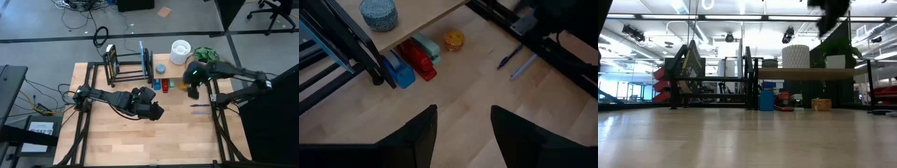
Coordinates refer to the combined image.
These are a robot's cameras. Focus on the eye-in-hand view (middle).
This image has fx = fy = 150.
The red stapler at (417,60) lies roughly 30.8 centimetres from the fingertips.
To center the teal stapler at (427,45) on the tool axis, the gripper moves 7.2 centimetres to the left and 1.6 centimetres up.
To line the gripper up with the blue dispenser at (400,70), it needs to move 13.5 centimetres to the left.
